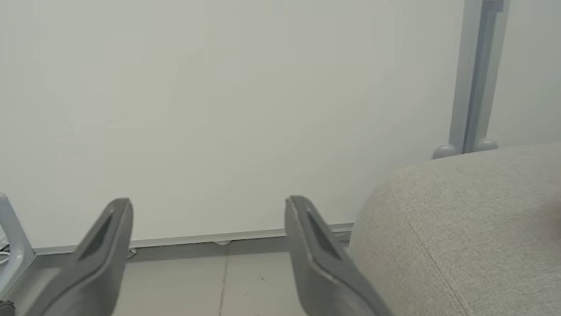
* **which nearer point [7, 57] or point [177, 291]:** point [7, 57]
* **range point [7, 57] to point [540, 62]:** 0.925 m
* **point [82, 38] z distance from camera:** 0.586 m
* **Euclidean point [79, 116]–point [177, 291]:** 0.403 m
* **lens-to-point [243, 136] distance:** 0.710 m
* **distance point [82, 38] to point [445, 93]:** 0.641 m
